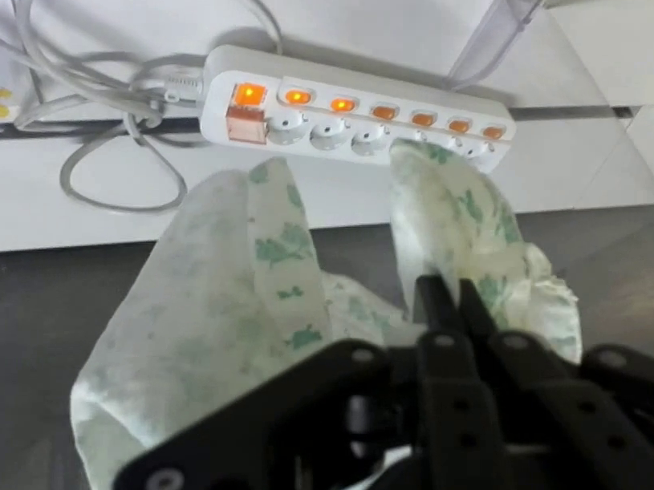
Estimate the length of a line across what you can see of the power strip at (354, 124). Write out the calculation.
Physical span ≈ 8.3 cm
Opposite edges: (347, 161), (364, 74)
Span in pixels = √((364 − 347)² + (161 − 74)²) = 89 px
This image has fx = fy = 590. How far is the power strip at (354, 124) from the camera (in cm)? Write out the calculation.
Distance from the camera = focal length × physical span ÷ span in pixels = 590 × 8.3 ÷ 89 = 55.0 cm
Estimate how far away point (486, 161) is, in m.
0.622
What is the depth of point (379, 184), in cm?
67.4
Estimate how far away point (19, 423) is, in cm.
58.2
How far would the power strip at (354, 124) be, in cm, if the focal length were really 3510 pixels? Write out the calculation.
Distance from the camera = focal length × physical span ÷ span in pixels = 3510 × 8.3 ÷ 89 = 327.3 cm
